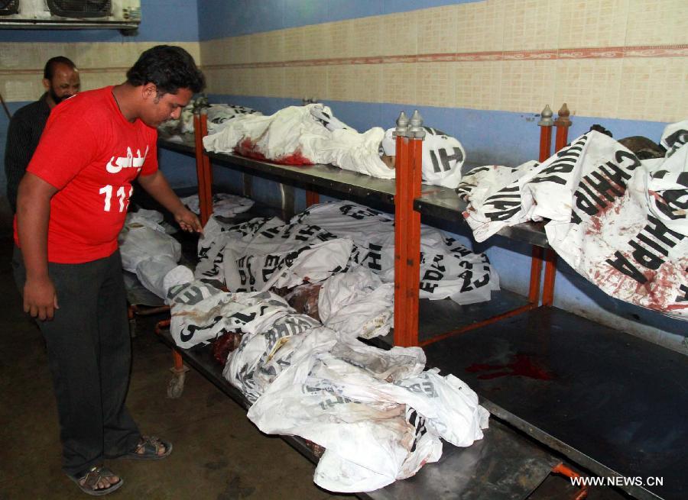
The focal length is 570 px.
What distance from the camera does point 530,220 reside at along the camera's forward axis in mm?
1986

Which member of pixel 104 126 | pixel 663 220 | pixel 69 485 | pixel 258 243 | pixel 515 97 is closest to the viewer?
pixel 663 220

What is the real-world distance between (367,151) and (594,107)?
1.14m

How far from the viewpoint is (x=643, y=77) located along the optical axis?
2480 mm

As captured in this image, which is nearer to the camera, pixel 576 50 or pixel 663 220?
pixel 663 220

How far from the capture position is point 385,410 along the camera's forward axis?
1.96m

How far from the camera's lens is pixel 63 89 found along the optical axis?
3.34m

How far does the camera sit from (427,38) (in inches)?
134

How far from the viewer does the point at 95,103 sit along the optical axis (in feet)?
6.29

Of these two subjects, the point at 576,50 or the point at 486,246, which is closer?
the point at 576,50

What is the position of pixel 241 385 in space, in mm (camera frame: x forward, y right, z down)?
(2318, -413, 550)

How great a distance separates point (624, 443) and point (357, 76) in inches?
115

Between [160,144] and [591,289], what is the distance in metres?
3.50

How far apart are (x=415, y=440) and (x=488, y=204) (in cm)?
86

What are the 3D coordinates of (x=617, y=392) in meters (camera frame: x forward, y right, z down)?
(2.28, 1.09, 0.57)

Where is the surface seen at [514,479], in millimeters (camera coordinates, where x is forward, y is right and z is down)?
(1883, 559, 753)

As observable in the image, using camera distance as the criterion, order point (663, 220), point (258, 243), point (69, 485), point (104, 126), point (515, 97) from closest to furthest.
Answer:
point (663, 220), point (104, 126), point (69, 485), point (515, 97), point (258, 243)

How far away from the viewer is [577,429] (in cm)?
206

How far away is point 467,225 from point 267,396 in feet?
3.27

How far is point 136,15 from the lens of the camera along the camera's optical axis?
17.0 feet

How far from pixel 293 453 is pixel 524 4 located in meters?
2.44

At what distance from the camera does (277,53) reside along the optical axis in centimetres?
482
